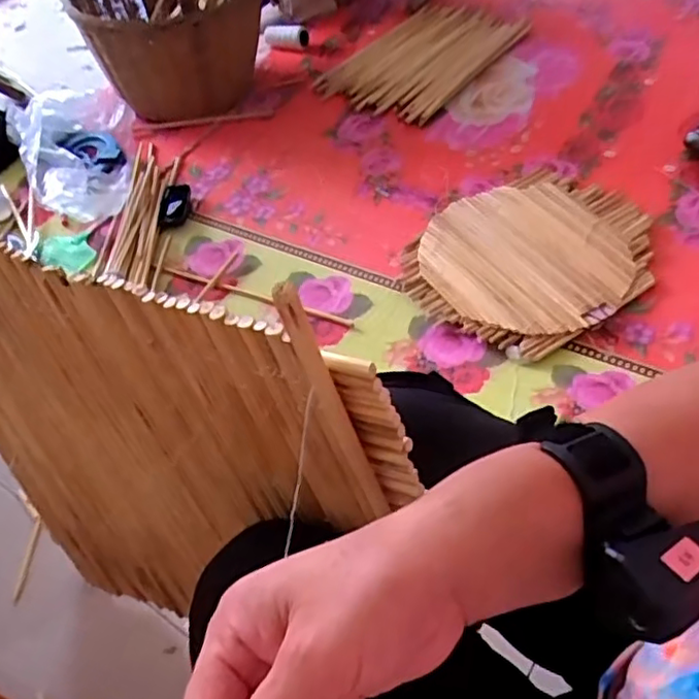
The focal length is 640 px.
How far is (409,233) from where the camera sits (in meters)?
1.088

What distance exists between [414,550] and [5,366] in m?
0.436

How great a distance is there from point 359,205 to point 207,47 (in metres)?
0.435

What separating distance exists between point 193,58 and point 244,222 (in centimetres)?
34.9

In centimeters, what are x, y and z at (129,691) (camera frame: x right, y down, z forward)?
(-31.6, 49.0, 92.5)

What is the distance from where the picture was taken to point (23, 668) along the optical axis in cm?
87.9

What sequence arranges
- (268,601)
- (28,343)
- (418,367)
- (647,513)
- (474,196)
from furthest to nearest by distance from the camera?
(474,196) → (418,367) → (28,343) → (647,513) → (268,601)

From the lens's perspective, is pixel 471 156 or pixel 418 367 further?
pixel 471 156

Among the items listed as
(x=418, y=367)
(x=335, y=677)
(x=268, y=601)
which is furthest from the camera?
(x=418, y=367)

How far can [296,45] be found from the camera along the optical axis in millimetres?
1409

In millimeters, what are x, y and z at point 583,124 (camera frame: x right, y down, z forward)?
(428, -413, 1182)

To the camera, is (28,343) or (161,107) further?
(161,107)

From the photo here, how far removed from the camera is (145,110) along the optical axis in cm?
130.2

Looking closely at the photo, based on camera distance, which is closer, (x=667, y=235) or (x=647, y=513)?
(x=647, y=513)

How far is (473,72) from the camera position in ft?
4.104

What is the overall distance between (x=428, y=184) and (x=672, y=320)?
1.520ft

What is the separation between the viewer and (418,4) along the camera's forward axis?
4.592 ft

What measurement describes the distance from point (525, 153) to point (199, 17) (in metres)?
0.634

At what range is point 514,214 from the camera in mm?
1033

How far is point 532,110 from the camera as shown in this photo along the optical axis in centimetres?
119.0

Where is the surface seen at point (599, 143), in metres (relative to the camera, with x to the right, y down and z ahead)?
(0.449, -0.369, 1.158)

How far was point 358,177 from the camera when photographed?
3.812 ft

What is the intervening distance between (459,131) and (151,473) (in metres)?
0.912
